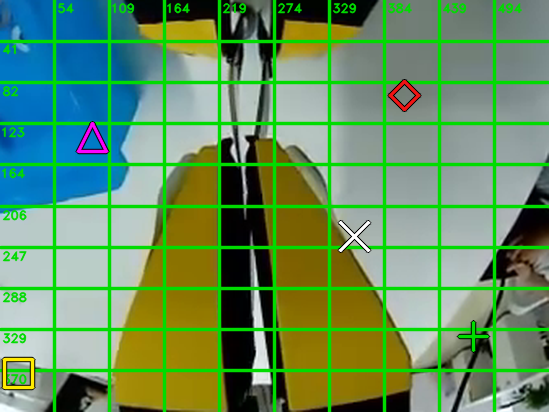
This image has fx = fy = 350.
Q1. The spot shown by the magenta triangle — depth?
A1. 11.2 cm

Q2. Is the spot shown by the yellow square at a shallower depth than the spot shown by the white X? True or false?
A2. False

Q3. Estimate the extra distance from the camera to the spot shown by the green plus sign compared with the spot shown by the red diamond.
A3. 300.6 cm

